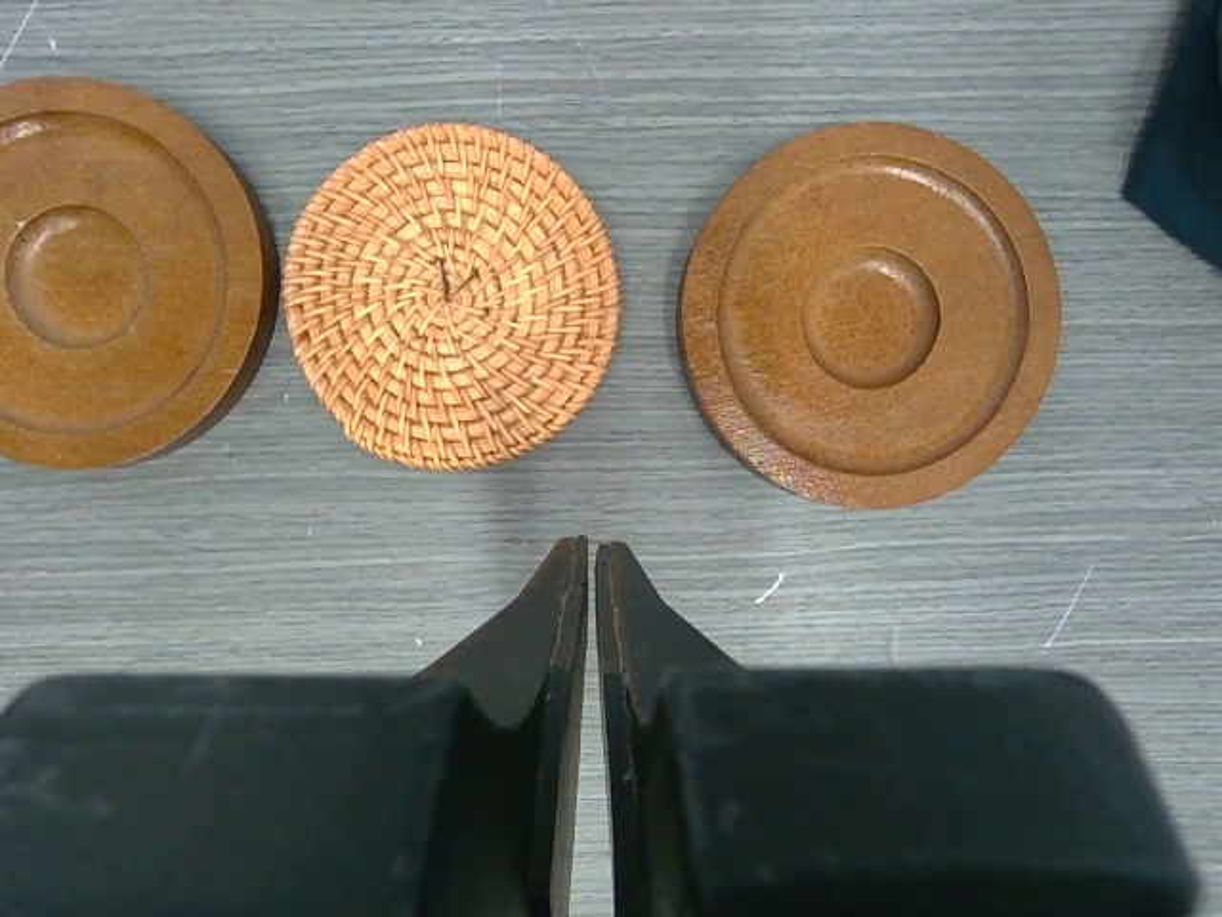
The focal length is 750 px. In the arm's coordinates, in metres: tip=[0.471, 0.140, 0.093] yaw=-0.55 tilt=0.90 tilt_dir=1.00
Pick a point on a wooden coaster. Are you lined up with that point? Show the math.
Wooden coaster: at (867, 308)
Where the gripper would land if it went straight down: (590, 533)
Offset right in the picture ~ 0.080 m
Offset up in the picture ~ 0.066 m
Picture right, in the arm's axes = (cos(yaw), sin(yaw)) = (cos(-0.55), sin(-0.55)) = (0.853, -0.523)
Picture up, in the arm's axes = (-sin(yaw), cos(yaw)) = (0.523, 0.853)
Move = offset right * picture right + offset up * picture up = 0.080 * (0.853, -0.523) + 0.066 * (0.523, 0.853) = (0.103, 0.014) m
Goal = tip + move = (0.471, 0.140) + (0.103, 0.014) = (0.574, 0.154) m
Distance to move = sqrt(0.103**2 + 0.014**2) = 0.104 m
Lined up (within 0.02 m)? 0.104 >= 0.02, so no
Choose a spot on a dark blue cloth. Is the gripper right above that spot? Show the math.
Dark blue cloth: at (1182, 136)
Where the gripper would land if it went straight down: (590, 533)
Offset right in the picture ~ 0.170 m
Offset up in the picture ~ 0.113 m
Picture right, in the arm's axes = (cos(yaw), sin(yaw)) = (cos(-0.55), sin(-0.55)) = (0.853, -0.523)
Picture up, in the arm's axes = (-sin(yaw), cos(yaw)) = (0.523, 0.853)
Move = offset right * picture right + offset up * picture up = 0.170 * (0.853, -0.523) + 0.113 * (0.523, 0.853) = (0.204, 0.007) m
Goal = tip + move = (0.471, 0.140) + (0.204, 0.007) = (0.675, 0.147) m
Distance to move = sqrt(0.204**2 + 0.007**2) = 0.204 m
Lined up (within 0.02 m)? 0.204 >= 0.02, so no
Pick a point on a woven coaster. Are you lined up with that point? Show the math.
Woven coaster: at (453, 293)
Where the gripper would land if it went straight down: (590, 533)
Offset right in the picture ~ -0.039 m
Offset up in the picture ~ 0.070 m
Picture right, in the arm's axes = (cos(yaw), sin(yaw)) = (cos(-0.55), sin(-0.55)) = (0.853, -0.523)
Picture up, in the arm's axes = (-sin(yaw), cos(yaw)) = (0.523, 0.853)
Move = offset right * picture right + offset up * picture up = -0.039 * (0.853, -0.523) + 0.070 * (0.523, 0.853) = (0.003, 0.080) m
Goal = tip + move = (0.471, 0.140) + (0.003, 0.080) = (0.474, 0.220) m
Distance to move = sqrt(0.003**2 + 0.080**2) = 0.080 m
Lined up (within 0.02 m)? 0.080 >= 0.02, so no
